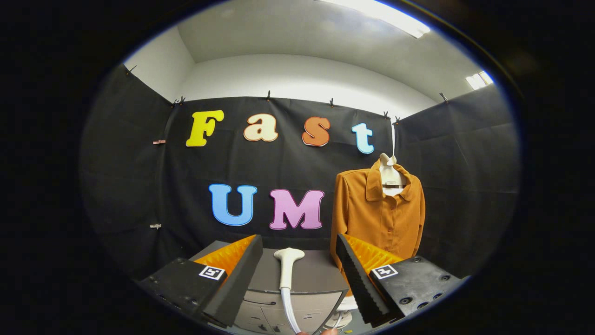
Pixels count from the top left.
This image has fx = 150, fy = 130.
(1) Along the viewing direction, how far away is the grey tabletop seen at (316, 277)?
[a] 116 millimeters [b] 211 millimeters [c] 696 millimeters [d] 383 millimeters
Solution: [d] 383 millimeters
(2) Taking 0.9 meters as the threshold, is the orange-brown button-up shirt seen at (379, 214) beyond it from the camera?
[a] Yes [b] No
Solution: [b] No
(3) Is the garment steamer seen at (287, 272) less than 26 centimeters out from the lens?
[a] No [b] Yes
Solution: [a] No
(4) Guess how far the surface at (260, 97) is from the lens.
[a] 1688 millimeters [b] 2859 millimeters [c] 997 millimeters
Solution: [c] 997 millimeters
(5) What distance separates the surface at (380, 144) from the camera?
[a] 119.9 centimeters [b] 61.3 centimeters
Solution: [a] 119.9 centimeters
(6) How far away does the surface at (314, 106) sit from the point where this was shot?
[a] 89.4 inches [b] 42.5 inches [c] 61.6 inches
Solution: [b] 42.5 inches
